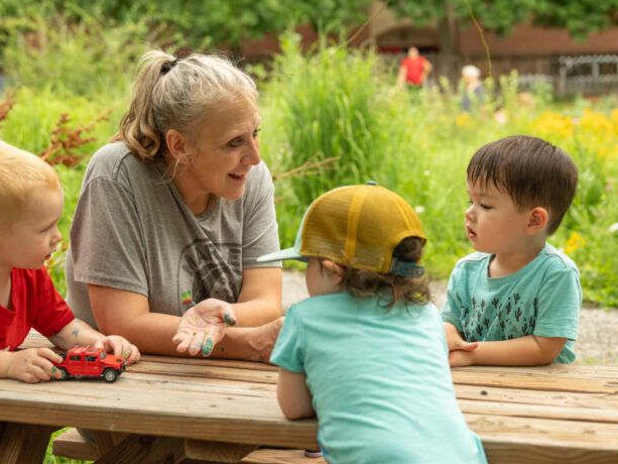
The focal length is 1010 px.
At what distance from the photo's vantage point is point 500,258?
269 centimetres

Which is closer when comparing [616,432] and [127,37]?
[616,432]

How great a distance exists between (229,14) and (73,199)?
1572cm

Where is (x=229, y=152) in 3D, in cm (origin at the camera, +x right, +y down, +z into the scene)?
(-21, -21, 271)

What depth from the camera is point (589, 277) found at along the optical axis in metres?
6.71

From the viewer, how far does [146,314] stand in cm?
273

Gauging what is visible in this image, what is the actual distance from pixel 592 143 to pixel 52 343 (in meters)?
6.49

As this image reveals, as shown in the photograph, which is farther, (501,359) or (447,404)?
(501,359)

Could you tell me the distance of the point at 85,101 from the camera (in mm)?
10199

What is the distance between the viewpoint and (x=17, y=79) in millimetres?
14022

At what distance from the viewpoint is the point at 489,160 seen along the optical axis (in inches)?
102

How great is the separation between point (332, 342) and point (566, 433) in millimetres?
501

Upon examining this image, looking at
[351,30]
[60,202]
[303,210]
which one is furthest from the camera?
[351,30]

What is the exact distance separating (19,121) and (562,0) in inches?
706

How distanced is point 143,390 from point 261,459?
0.68m

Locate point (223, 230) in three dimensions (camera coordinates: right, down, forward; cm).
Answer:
(-25, 0, 294)

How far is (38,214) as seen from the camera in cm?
244

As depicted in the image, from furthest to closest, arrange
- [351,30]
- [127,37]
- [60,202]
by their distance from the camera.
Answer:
[351,30] > [127,37] > [60,202]

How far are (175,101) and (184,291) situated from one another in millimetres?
535

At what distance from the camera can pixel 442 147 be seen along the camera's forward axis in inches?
377

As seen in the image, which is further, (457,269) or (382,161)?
(382,161)

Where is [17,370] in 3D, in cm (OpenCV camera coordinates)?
(-69, 33, 244)

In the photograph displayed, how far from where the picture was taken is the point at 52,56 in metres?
13.9
